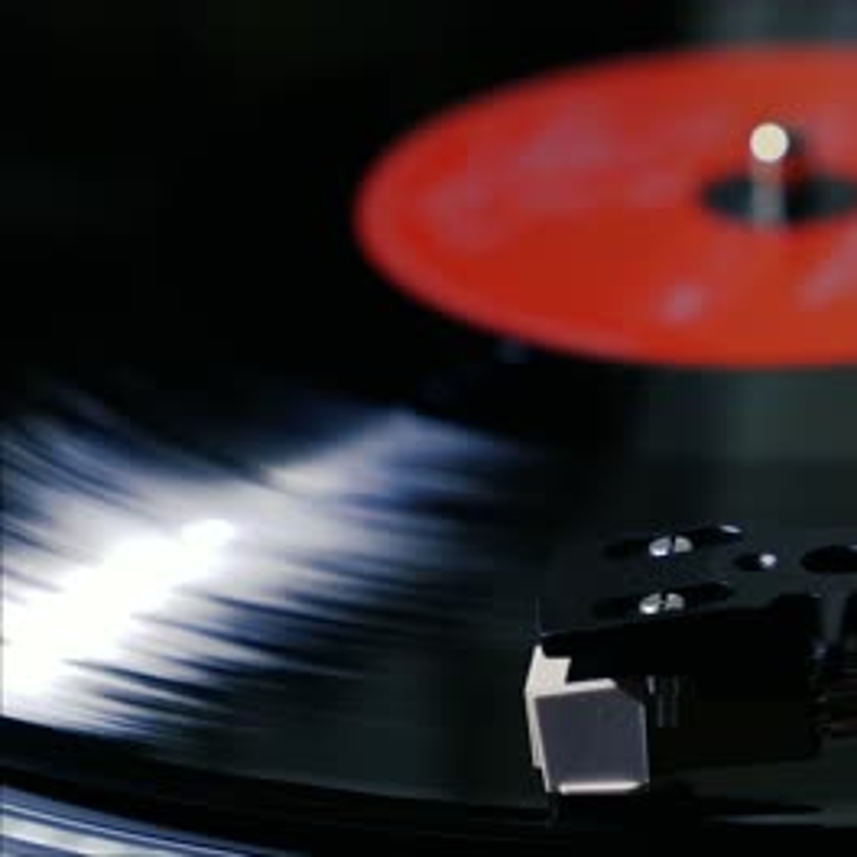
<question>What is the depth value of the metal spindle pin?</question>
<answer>Approx. 41.0 centimetres.</answer>
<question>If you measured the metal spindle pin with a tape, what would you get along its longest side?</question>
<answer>Approx. 1.2 centimetres.</answer>
